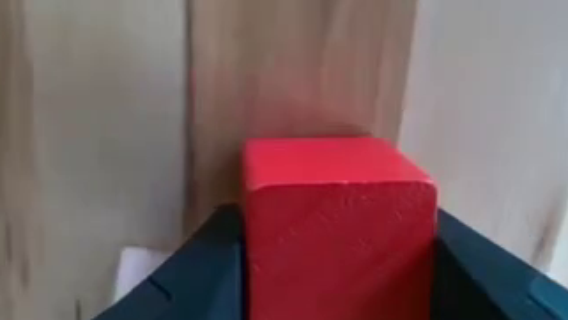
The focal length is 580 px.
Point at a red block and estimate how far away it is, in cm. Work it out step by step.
Position in the image: (340, 198)
Edges: (246, 248), (431, 242)
Span in the image = sqrt((431 - 246)**2 + (248 - 242)**2) = 185 px
Actual span ~ 2.9 cm
Depth = focal length * actual span / span in the image = 580 * 2.9 / 185 = 9.1 cm
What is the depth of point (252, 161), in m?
0.100
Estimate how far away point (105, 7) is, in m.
0.102
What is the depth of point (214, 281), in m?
0.075
